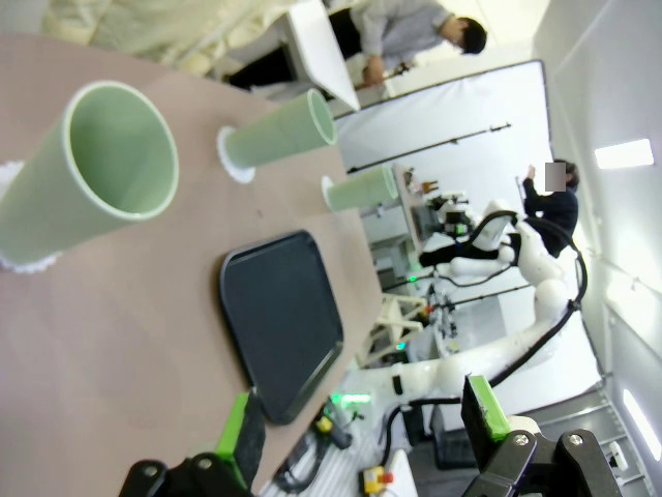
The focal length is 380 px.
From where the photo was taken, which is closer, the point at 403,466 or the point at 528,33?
the point at 403,466

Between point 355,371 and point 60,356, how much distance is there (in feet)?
3.008

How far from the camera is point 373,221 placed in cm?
293.4

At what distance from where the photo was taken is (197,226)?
467mm

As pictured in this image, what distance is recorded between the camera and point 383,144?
2.749 meters

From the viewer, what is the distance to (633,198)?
235.1 cm

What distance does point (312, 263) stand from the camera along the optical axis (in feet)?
2.502

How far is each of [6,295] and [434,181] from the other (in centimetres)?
276.9

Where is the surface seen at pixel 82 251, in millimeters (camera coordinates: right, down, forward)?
(-233, -4, 299)

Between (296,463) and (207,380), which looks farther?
(296,463)

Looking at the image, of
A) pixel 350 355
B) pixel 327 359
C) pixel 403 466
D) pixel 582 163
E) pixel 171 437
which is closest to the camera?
pixel 171 437

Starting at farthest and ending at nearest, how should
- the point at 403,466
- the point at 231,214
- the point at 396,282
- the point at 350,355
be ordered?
the point at 396,282 → the point at 403,466 → the point at 350,355 → the point at 231,214

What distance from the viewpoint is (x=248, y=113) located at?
658 mm

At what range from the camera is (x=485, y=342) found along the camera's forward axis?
2342 millimetres

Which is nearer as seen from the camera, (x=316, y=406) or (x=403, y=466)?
(x=316, y=406)

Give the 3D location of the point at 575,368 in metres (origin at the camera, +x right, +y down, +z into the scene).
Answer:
(2.115, 0.980, 2.689)

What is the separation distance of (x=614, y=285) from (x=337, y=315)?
3.643 m

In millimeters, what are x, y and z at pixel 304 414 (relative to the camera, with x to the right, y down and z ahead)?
(-45, 263, 582)

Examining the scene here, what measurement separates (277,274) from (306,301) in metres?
0.100

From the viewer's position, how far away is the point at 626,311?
112.54 inches

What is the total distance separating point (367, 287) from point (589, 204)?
11.384 feet

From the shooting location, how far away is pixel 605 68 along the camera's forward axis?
80.87 inches

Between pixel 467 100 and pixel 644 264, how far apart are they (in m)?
2.038
